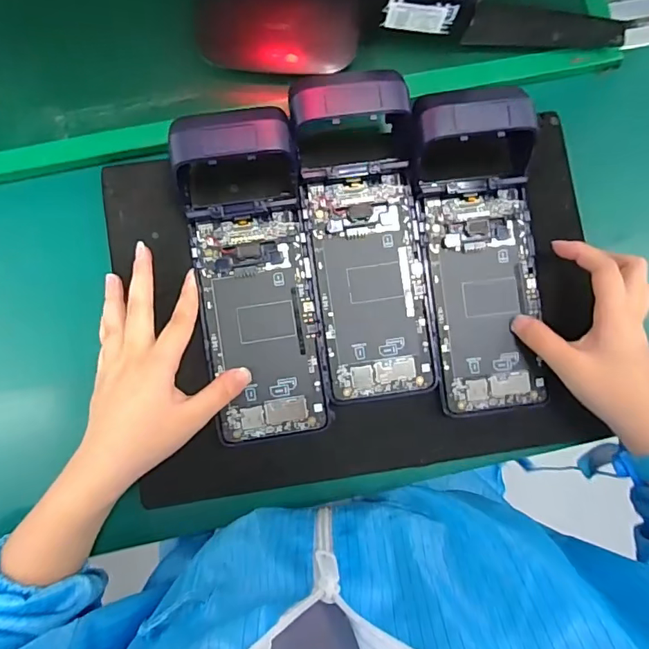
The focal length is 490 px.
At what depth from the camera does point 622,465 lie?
0.341 metres

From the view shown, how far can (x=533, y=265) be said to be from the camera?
1.181 feet

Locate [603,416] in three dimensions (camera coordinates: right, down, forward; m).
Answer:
(0.186, 0.061, 0.328)

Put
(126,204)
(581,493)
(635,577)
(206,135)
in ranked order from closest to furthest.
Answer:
(635,577) < (206,135) < (126,204) < (581,493)

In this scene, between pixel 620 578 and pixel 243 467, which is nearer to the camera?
pixel 620 578

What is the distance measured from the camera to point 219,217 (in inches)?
13.41

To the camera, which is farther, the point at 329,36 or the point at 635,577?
the point at 329,36

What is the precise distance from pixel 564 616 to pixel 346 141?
0.323 meters

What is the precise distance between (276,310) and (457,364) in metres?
0.135

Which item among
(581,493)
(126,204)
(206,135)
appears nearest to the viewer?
(206,135)

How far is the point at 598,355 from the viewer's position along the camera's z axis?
0.320 m

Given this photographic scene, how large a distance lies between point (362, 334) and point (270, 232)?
0.097 m

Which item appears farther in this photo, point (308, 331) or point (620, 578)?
point (308, 331)

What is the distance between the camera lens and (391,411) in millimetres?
353

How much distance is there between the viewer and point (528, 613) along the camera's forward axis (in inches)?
8.40

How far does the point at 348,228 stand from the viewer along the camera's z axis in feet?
1.156

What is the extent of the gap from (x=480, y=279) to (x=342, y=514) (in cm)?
18.9

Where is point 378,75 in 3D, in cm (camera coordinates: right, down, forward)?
(3.7, -17.2, 34.0)

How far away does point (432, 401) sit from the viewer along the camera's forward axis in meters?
0.354

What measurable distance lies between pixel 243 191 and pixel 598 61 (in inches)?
11.35

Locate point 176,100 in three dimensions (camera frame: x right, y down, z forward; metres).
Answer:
(-0.108, -0.164, 0.362)

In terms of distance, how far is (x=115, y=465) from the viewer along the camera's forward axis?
0.995ft

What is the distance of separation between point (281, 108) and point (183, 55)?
11.1 cm
